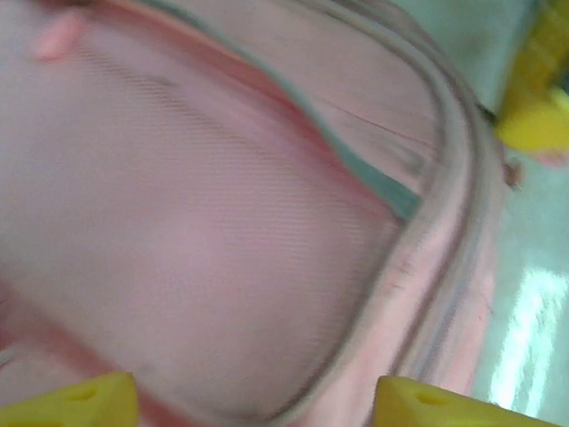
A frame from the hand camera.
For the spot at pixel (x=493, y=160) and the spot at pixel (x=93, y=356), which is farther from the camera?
spot at pixel (x=493, y=160)
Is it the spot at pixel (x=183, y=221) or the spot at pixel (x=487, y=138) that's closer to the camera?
spot at pixel (x=183, y=221)
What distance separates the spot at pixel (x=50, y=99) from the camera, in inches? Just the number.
7.4
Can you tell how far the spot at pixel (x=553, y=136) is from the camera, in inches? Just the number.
6.7
